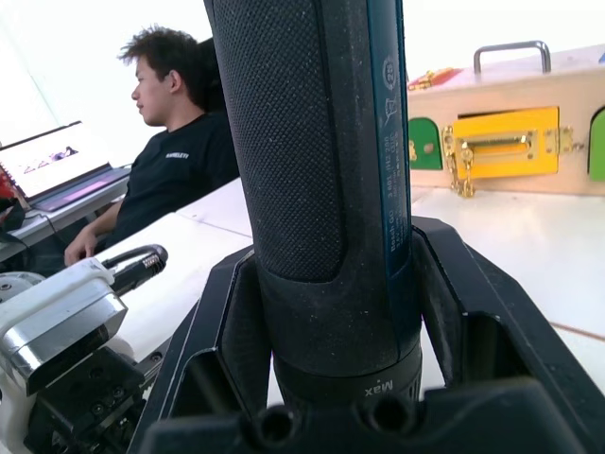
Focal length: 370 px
Question: Compute the depth of the point at 252,295 in camera coordinates.
Answer: 8.2 cm

Question: Quick one: depth of the electric screwdriver at 312,161?
Answer: 6.4 cm

Question: Which object lies further away from the lens, the point at 140,75 or the point at 431,206?
Answer: The point at 140,75

Question: Which one's further back, the point at 269,357 or the point at 277,82?
Answer: The point at 269,357

Question: I'm trying to figure out if the point at 251,186 or the point at 160,42 is closer to the camera. Which?
Answer: The point at 251,186

Question: distance from the electric screwdriver at 312,161 to the point at 269,357?
Answer: 4.9 cm

